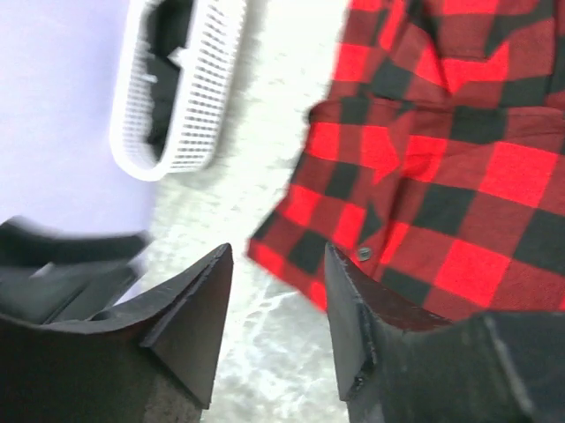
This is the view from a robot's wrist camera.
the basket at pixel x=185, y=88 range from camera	466 mm
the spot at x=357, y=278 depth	104 mm
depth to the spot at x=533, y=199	242 mm
